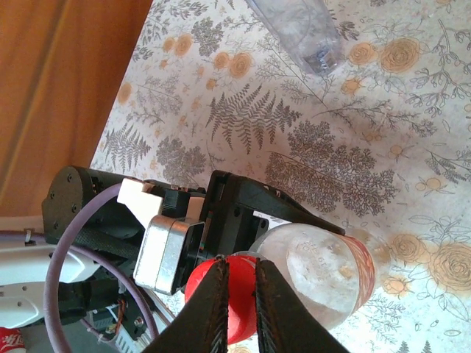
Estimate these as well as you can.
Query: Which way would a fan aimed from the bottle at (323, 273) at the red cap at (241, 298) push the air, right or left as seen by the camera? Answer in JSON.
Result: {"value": "left"}
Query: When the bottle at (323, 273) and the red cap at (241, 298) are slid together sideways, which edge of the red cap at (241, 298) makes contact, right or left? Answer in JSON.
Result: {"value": "right"}
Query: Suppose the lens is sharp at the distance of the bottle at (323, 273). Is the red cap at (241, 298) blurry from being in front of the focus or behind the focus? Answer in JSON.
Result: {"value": "in front of the focus"}
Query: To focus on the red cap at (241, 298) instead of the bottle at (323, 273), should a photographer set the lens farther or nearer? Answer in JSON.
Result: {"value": "nearer"}
